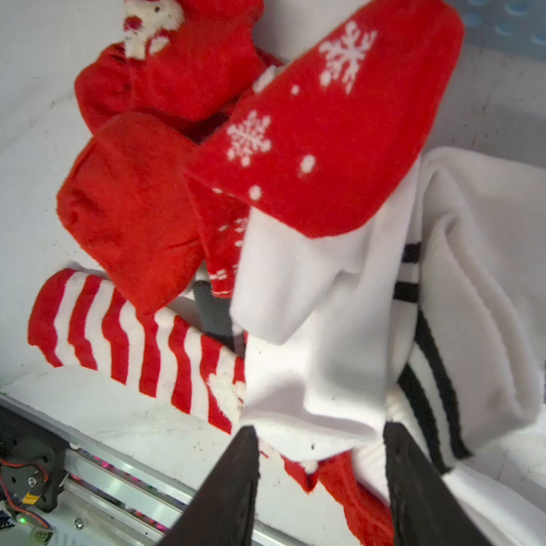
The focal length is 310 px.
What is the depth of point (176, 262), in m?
0.147
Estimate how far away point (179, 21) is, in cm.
16.9
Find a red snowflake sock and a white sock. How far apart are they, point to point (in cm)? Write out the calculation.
Red snowflake sock: pixel (316, 146), depth ≈ 9.5 cm
White sock: pixel (316, 380), depth ≈ 12.0 cm
Difference across the image ≈ 7.6 cm
Depth difference = 12.0 - 9.5 = 2.5 cm
Straight-line distance = sqrt(difference across the image^2 + depth difference^2) = sqrt(7.6^2 + 2.5^2) = 8.0 cm
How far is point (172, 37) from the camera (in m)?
0.165
